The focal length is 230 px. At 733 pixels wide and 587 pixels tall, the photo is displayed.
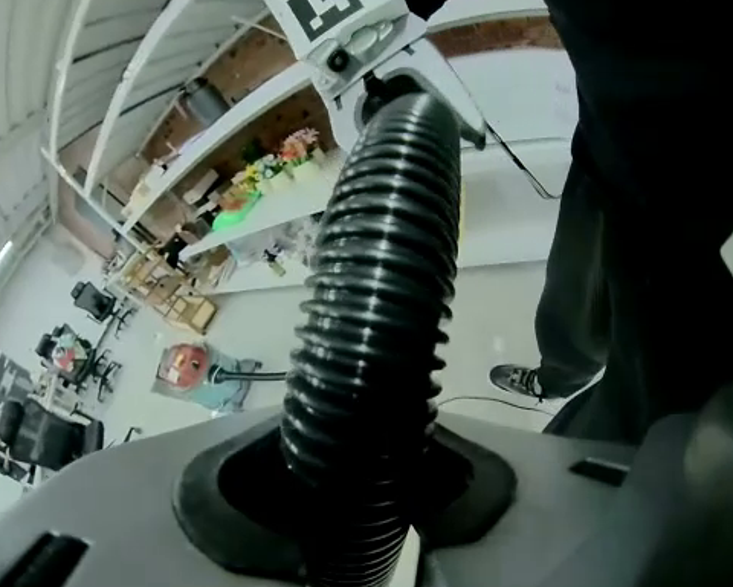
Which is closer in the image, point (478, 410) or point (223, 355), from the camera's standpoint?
point (478, 410)

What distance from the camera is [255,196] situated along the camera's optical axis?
1.152 meters

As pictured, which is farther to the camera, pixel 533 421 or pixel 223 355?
pixel 223 355

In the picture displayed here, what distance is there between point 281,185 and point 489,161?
0.956 meters

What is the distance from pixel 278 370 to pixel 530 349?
4.062 feet

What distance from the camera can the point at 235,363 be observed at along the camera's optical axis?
46.80 inches

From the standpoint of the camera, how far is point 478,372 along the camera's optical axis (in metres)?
0.864

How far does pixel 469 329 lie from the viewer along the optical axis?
983 mm

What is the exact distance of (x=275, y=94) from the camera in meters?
0.527

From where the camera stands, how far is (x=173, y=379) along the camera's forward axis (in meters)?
0.841

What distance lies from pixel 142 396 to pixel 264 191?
2305mm

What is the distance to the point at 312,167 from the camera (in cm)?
99.4

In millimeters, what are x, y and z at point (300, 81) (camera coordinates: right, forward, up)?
(-172, 495, 597)

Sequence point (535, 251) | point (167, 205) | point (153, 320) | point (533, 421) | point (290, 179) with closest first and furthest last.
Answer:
point (533, 421)
point (535, 251)
point (290, 179)
point (167, 205)
point (153, 320)

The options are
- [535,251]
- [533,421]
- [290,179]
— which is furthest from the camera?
[290,179]

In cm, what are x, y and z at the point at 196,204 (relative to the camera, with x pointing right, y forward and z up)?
(-126.2, 140.0, 67.7)

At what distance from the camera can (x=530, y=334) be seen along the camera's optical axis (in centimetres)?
86.4

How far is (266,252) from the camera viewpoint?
1.396m

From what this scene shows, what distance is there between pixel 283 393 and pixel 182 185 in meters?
1.996

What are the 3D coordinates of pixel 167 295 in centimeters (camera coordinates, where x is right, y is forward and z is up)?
(-155.2, 143.6, -2.2)

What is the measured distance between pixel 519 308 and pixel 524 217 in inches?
16.94

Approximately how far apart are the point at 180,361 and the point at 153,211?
2228 millimetres

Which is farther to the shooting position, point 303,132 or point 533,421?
point 303,132
